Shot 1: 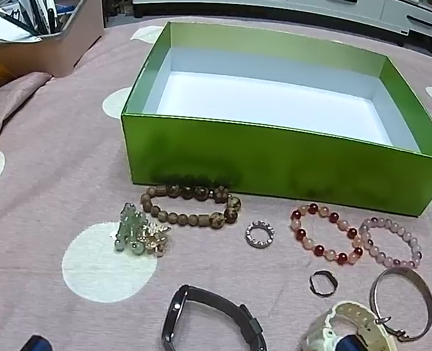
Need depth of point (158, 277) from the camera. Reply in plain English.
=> Somewhere near 22.9 cm.
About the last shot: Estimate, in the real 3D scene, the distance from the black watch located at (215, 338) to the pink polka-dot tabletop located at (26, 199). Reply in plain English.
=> 20.2 cm or so.
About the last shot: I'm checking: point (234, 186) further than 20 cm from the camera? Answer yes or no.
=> Yes
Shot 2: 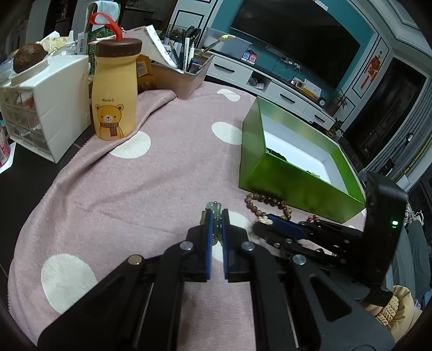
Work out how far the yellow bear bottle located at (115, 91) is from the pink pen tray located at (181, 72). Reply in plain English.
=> It's about 17.9 cm.
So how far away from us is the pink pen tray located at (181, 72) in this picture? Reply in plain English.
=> 29.4 cm, roughly.
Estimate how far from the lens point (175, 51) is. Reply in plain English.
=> The depth is 29.1 cm.
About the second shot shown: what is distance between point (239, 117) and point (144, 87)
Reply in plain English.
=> My estimate is 23.2 cm.
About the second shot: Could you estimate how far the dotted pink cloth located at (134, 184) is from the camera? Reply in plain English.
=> Close to 17.9 cm.
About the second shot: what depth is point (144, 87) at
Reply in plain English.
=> Somewhere near 29.4 cm.
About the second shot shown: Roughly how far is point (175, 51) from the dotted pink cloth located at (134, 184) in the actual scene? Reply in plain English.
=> About 30.2 cm, straight-line.
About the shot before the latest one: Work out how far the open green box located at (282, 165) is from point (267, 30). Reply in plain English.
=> roughly 20.5 cm
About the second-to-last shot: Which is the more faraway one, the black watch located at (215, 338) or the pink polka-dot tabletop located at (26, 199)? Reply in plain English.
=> The pink polka-dot tabletop is farther.
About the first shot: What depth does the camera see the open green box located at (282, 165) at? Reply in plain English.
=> Roughly 26.3 cm.
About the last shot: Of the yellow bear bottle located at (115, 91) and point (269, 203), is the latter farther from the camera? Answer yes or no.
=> Yes
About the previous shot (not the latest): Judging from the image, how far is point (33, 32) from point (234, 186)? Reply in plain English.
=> The distance is about 33.4 cm.
